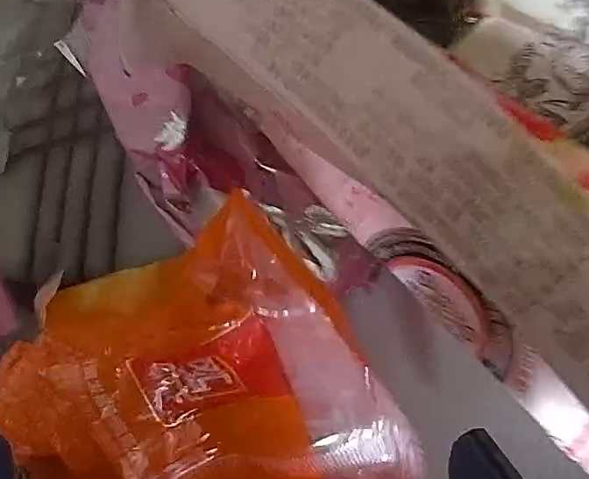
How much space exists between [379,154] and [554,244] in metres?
0.030

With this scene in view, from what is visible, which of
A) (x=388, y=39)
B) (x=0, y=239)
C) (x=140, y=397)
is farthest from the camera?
(x=0, y=239)

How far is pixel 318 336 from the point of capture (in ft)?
0.346

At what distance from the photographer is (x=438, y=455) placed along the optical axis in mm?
132

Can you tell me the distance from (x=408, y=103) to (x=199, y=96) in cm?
6.6

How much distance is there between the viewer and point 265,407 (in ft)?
0.335

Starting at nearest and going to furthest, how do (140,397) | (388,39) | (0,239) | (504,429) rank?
(388,39), (140,397), (504,429), (0,239)

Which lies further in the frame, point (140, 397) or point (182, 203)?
point (182, 203)

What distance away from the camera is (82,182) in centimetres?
20.4

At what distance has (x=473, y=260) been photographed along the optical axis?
78 millimetres

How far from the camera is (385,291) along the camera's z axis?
0.489 ft

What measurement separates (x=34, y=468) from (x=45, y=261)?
0.110 m

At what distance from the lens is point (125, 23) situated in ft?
0.469

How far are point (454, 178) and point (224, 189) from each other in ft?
0.224

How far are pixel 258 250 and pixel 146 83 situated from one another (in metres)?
0.061

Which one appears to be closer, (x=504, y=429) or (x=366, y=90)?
(x=366, y=90)

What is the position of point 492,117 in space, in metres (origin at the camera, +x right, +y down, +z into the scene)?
(0.030, -0.018, 0.075)

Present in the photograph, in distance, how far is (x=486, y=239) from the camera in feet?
0.251

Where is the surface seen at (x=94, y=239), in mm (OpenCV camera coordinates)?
(-75, -1, 194)

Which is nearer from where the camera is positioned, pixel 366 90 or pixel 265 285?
pixel 366 90

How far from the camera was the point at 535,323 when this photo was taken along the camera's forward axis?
0.242 feet

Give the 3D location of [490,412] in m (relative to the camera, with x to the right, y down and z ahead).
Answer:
(0.053, 0.044, 0.130)

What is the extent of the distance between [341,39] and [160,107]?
0.205ft
